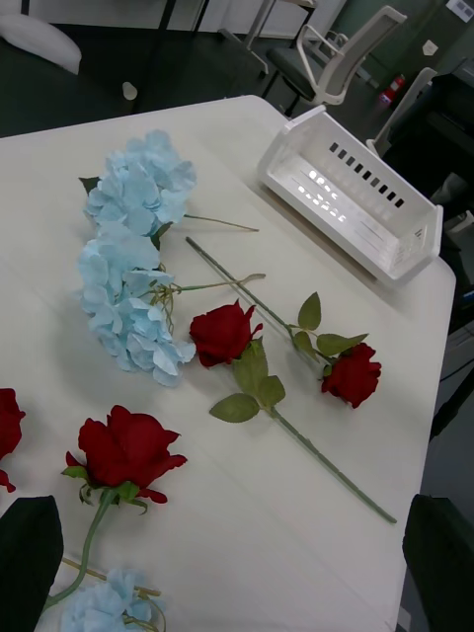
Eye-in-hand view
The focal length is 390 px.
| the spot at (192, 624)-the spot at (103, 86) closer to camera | the spot at (192, 624) |
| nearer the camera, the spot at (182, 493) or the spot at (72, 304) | the spot at (182, 493) |
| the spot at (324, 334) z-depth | 54.8 cm |
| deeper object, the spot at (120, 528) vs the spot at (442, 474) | the spot at (442, 474) |
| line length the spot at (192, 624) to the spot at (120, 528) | 9.5 cm |
